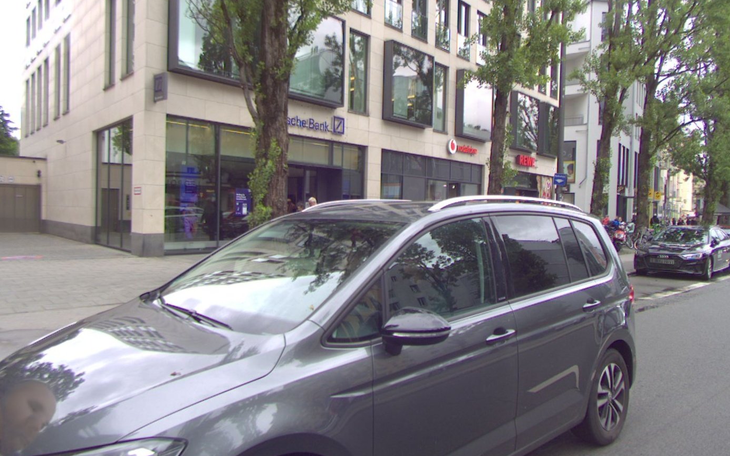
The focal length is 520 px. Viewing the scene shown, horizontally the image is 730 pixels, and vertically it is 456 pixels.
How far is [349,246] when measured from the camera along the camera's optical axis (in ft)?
13.0

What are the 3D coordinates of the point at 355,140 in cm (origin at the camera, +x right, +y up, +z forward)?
(-39, 329, 2044)

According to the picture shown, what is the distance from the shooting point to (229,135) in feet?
56.4

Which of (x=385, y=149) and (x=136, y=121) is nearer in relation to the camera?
(x=136, y=121)

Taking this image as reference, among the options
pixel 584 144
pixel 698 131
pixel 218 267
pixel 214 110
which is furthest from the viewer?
pixel 584 144

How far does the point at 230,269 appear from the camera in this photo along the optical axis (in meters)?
3.29

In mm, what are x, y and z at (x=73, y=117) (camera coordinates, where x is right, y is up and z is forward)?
(-11576, 4241, 20169)

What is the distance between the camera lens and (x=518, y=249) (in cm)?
301

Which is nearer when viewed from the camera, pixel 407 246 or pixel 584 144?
pixel 407 246

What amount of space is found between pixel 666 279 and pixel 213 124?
13.4 meters

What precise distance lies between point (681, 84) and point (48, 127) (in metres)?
30.6

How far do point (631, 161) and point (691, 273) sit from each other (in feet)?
129

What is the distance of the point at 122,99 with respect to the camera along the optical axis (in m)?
15.4

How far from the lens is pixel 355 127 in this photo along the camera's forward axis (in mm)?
20413

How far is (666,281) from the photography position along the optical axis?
1359 centimetres

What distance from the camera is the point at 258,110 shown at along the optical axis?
10.5 metres

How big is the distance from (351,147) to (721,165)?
106 ft

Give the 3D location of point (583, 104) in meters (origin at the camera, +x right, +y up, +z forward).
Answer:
(18.62, 10.18, 45.57)

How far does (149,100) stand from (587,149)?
39300 millimetres

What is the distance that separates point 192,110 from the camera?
15112mm

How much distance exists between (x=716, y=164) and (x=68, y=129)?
42.8m

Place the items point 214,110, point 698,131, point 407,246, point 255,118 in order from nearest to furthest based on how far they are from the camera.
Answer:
point 407,246 → point 255,118 → point 214,110 → point 698,131

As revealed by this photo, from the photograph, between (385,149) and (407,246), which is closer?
(407,246)
